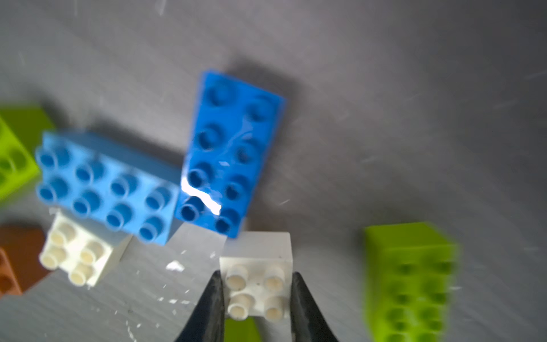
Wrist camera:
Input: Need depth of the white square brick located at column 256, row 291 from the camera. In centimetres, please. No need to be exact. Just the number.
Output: 8
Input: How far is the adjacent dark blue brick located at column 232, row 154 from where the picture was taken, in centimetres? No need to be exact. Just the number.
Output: 8
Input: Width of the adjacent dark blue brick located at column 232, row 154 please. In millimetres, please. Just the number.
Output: 30
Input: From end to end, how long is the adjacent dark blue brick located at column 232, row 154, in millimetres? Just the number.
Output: 61
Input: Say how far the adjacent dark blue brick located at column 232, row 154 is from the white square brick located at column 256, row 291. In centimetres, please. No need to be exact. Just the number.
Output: 6
